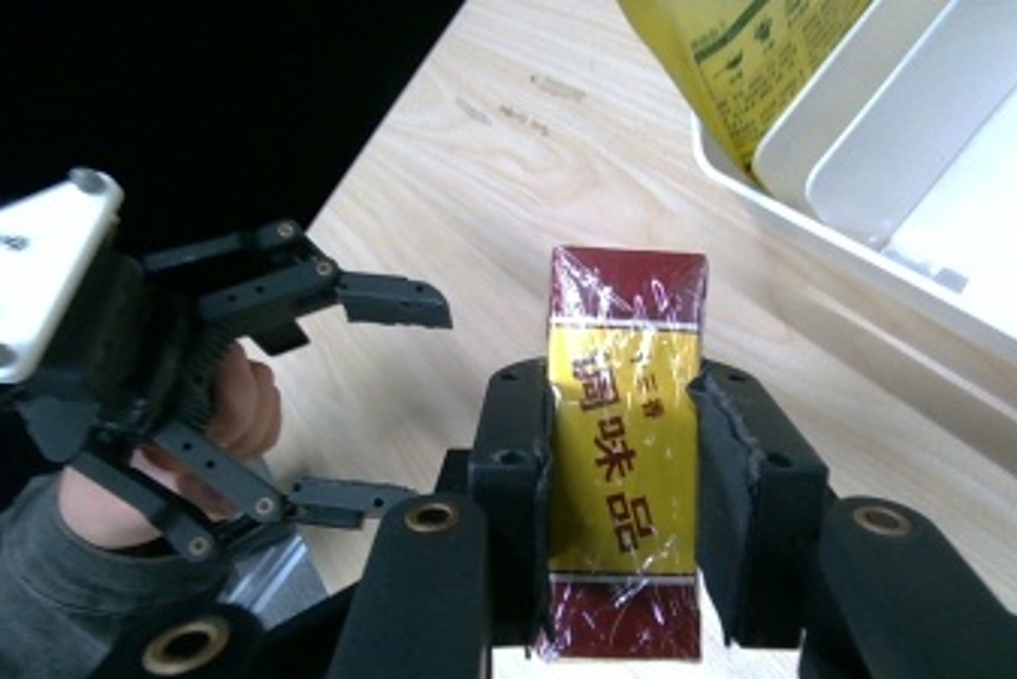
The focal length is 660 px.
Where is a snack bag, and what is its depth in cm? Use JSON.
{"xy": [626, 351], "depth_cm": 10.3}
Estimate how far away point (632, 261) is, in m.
0.11
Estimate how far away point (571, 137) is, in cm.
35.0
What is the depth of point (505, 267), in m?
0.35
